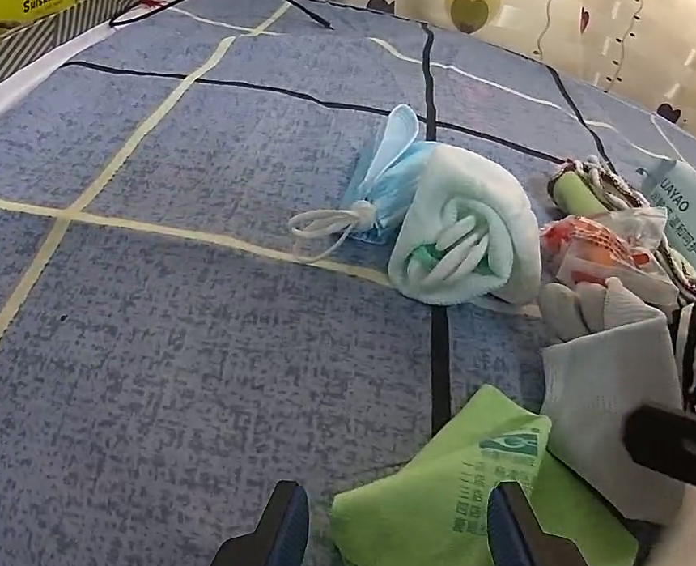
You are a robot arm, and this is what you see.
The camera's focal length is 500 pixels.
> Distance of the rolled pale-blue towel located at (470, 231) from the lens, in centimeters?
About 18.3 centimeters.
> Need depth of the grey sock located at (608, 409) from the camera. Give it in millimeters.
About 141 millimeters.
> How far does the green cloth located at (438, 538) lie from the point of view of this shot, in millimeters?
About 113 millimeters.
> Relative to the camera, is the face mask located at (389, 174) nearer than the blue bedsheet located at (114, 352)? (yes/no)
No.
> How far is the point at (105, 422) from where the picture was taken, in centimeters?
About 13.5 centimeters.
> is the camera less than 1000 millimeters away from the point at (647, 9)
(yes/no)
Yes.
